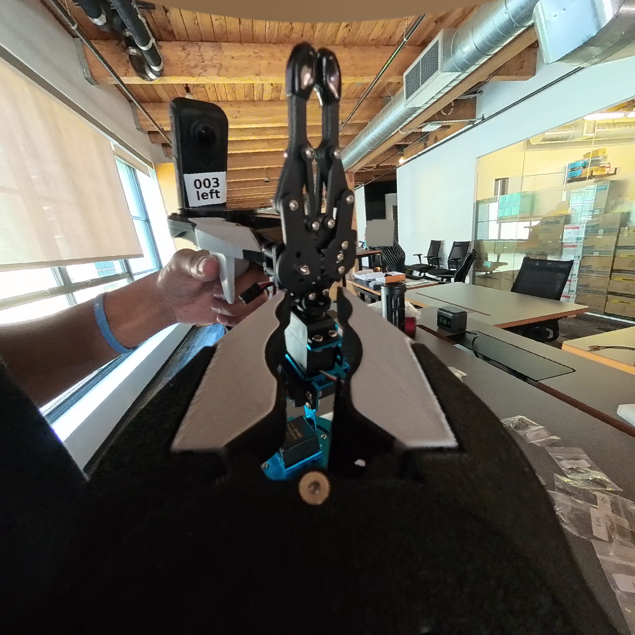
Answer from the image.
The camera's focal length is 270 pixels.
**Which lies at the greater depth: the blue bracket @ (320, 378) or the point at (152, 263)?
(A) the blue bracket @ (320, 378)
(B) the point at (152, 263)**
(B) the point at (152, 263)

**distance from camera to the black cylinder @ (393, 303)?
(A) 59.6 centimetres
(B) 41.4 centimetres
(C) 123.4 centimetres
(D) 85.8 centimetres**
(A) 59.6 centimetres

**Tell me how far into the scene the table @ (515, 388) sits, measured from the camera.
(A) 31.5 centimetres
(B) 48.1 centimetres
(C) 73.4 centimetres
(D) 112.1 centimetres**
(B) 48.1 centimetres

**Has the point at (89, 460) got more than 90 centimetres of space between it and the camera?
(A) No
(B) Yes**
(B) Yes

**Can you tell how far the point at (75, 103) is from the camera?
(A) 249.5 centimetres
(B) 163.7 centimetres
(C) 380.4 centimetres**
(A) 249.5 centimetres

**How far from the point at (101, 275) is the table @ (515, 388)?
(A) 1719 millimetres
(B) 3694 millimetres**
(B) 3694 millimetres

